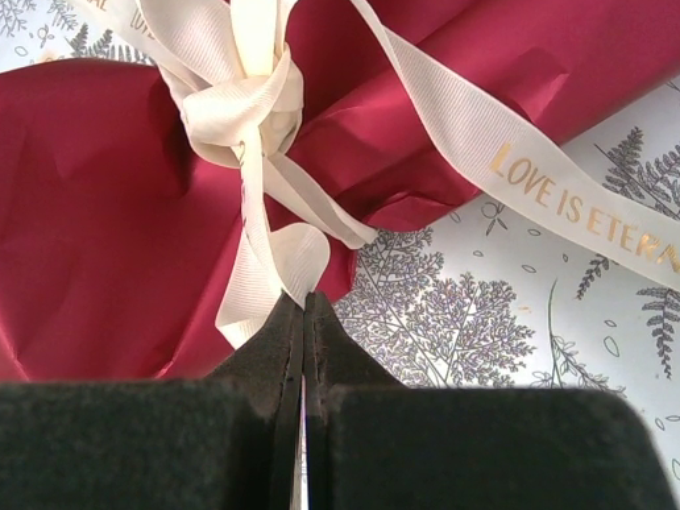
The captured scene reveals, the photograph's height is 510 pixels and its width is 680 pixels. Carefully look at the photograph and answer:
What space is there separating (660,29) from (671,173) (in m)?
0.073

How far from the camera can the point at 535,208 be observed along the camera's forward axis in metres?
0.179

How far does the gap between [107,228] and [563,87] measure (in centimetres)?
17.1

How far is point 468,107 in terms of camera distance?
0.157 metres

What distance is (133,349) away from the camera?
0.637 ft

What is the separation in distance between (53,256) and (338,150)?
4.48 inches

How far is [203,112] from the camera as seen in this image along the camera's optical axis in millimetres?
149

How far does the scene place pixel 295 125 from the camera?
0.166 m

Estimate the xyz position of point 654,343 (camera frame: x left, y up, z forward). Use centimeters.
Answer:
(-12.4, -3.5, 21.1)

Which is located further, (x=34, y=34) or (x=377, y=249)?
(x=34, y=34)

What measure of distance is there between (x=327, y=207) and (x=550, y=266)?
0.103 m

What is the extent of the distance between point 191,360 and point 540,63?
153 mm

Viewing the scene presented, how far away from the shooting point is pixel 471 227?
0.752ft

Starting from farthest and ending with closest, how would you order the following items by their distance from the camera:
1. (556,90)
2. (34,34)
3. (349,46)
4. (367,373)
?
(34,34), (349,46), (556,90), (367,373)

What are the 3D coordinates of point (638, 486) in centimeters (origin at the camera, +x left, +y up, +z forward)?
(-1.8, -1.4, 3.2)

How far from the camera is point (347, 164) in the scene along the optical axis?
0.180 meters

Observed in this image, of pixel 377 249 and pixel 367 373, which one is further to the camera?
pixel 377 249

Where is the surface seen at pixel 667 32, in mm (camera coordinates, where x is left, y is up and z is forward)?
(-96, 65, 153)

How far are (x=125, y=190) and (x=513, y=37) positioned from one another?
0.155 metres

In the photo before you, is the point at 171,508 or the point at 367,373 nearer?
the point at 171,508

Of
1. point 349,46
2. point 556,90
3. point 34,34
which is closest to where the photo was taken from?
point 556,90

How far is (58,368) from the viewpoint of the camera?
7.18 inches

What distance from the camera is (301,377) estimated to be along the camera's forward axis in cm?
8.6
